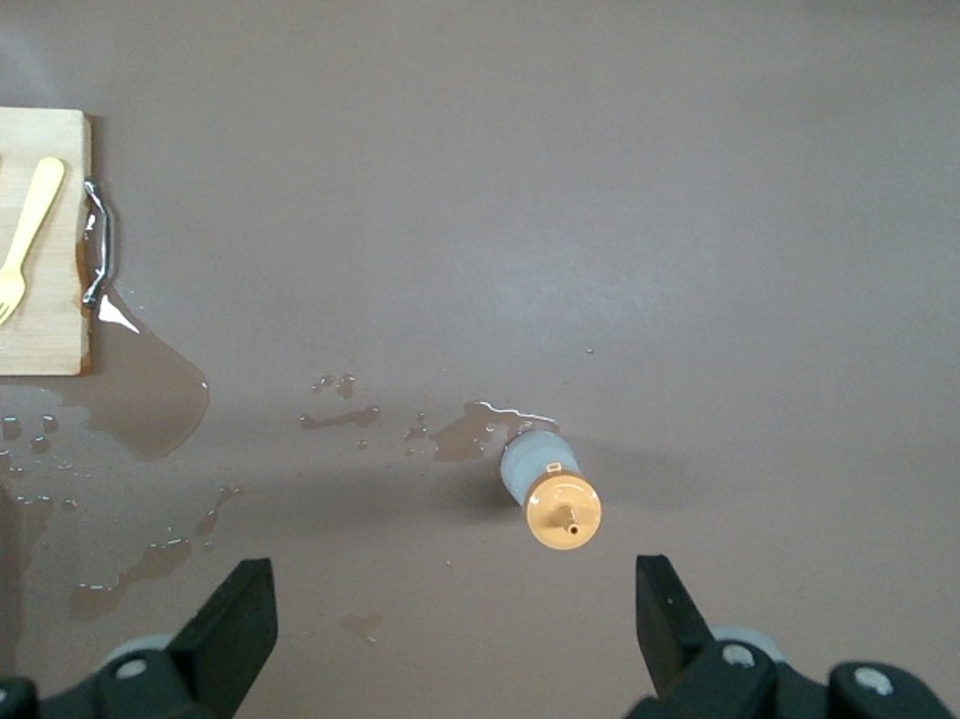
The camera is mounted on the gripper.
Say how far the tool tip is from the sauce bottle at x=553, y=493. Use centimetres. Roughly is fine.
Approx. 27 centimetres

